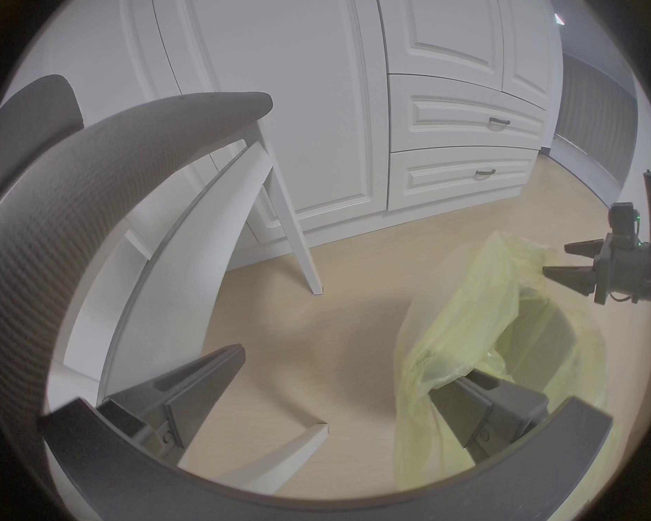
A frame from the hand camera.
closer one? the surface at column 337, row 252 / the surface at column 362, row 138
surface at column 362, row 138
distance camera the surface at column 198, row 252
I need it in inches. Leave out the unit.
3.4
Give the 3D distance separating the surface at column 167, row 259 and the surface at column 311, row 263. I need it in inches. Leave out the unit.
13.2
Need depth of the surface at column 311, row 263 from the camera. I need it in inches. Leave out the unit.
15.7
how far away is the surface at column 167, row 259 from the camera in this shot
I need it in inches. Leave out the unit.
2.7
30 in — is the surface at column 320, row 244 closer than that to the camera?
yes
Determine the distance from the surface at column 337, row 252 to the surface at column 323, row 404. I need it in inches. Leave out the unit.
16.4
